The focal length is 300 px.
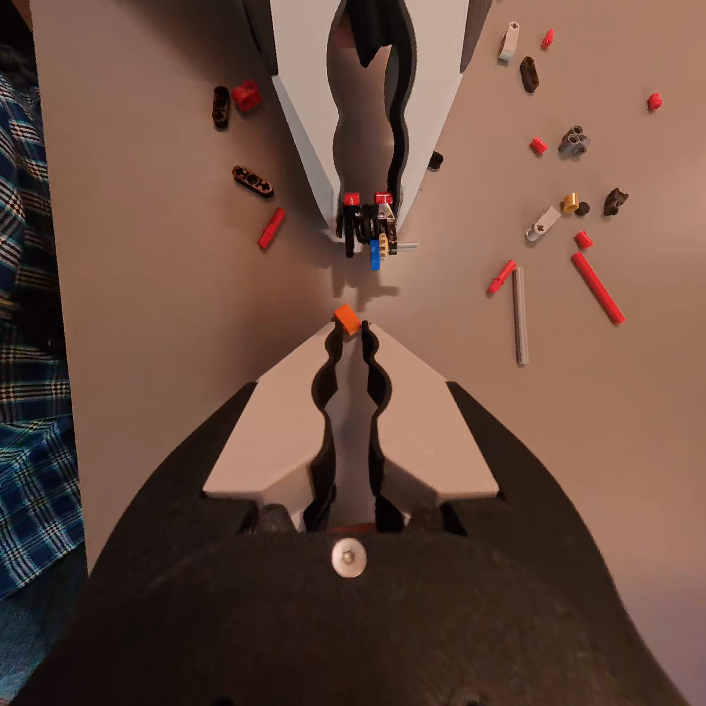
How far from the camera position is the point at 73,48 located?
163 millimetres

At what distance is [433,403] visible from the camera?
8.6 centimetres

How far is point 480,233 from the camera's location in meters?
0.174

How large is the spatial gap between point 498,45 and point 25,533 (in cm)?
44.9

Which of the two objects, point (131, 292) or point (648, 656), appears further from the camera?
point (131, 292)

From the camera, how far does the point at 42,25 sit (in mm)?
163

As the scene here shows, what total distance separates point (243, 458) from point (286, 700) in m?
0.042

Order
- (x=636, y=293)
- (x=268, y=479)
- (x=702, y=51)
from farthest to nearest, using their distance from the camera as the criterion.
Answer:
1. (x=702, y=51)
2. (x=636, y=293)
3. (x=268, y=479)

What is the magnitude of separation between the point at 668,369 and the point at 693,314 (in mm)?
42

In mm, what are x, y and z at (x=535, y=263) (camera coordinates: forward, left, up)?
(175, -108, 53)

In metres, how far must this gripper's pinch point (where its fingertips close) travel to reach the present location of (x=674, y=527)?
0.200

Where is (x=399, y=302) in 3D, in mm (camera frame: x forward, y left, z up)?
(162, -25, 28)

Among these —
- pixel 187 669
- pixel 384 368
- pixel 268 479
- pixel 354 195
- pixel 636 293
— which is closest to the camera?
pixel 187 669

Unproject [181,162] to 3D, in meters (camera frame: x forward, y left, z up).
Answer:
(0.160, 0.093, 0.103)

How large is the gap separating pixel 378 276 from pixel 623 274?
0.152 m

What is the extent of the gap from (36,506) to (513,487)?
0.289 metres

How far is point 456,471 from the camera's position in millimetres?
68

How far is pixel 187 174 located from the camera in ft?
0.524

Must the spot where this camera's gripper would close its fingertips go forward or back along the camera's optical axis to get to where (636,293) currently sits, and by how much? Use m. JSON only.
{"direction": "forward", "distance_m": 0.026}

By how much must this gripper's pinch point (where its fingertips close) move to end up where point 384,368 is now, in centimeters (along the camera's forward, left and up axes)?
(-5.2, -1.0, -2.0)

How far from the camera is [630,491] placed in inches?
6.19

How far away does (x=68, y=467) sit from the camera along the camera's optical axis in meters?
0.208

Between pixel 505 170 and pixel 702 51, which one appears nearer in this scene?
pixel 505 170

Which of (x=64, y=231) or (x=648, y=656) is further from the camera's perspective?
(x=64, y=231)

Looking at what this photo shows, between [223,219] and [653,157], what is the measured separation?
10.96 inches

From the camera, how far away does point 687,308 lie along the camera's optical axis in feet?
0.592

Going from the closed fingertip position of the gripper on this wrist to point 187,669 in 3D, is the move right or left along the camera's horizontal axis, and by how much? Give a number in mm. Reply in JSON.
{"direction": "left", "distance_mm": 22}
